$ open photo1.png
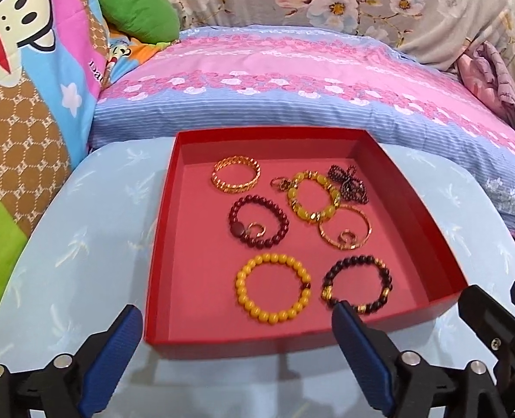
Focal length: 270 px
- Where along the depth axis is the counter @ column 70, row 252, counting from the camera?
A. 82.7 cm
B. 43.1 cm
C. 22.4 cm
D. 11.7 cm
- C
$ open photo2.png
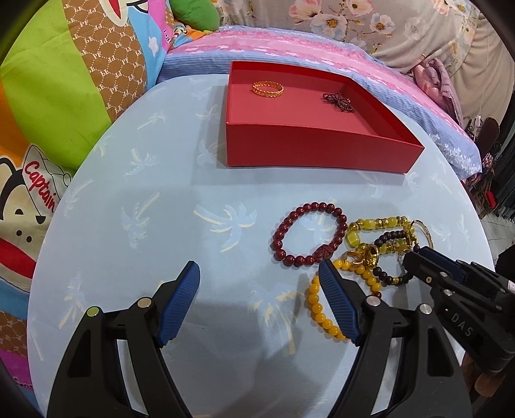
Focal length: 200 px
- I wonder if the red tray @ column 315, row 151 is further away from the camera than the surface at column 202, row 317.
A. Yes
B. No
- A
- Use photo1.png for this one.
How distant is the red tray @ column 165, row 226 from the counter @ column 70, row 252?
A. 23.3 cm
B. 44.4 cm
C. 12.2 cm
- C
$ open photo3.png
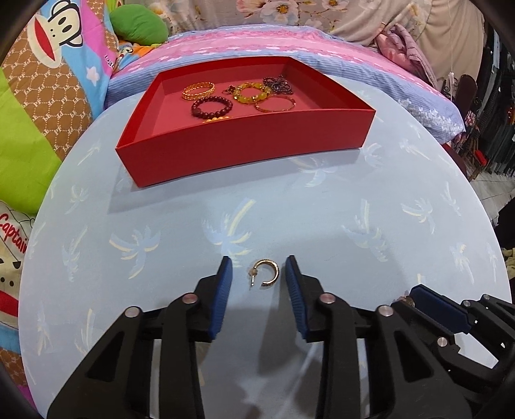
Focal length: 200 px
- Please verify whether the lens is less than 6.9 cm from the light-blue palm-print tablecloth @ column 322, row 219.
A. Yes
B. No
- B
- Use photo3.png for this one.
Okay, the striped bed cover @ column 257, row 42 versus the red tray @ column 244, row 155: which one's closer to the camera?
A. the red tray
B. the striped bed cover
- A
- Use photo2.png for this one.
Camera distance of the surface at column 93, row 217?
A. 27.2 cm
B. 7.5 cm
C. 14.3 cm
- C
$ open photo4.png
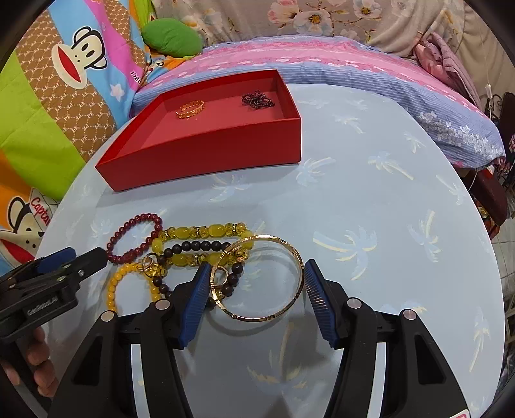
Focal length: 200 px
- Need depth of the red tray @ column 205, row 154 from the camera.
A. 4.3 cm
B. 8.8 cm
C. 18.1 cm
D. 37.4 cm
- C
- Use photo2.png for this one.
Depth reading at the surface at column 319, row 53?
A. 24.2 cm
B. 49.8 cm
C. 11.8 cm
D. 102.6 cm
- B
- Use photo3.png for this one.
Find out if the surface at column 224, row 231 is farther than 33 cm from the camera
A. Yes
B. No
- B
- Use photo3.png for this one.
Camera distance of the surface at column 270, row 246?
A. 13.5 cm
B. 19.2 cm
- A
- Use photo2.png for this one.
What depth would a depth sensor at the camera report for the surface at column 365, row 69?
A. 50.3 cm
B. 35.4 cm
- A
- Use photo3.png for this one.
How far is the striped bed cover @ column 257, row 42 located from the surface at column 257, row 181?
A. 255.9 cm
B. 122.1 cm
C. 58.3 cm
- C
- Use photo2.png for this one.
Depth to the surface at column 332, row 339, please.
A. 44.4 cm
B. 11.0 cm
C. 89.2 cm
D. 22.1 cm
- B
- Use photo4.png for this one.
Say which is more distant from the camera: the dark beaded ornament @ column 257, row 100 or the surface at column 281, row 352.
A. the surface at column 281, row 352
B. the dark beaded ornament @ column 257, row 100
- B
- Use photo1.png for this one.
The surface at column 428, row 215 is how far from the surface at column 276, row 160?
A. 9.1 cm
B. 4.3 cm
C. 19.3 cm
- C
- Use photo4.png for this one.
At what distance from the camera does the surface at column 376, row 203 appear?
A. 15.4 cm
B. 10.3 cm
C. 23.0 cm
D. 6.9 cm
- A
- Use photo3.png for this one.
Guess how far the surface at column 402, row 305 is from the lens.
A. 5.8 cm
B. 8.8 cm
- B
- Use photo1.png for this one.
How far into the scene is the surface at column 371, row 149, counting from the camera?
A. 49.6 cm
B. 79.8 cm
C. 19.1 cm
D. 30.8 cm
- D
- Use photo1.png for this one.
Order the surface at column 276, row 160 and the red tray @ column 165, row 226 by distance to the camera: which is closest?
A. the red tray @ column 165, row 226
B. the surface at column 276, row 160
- A
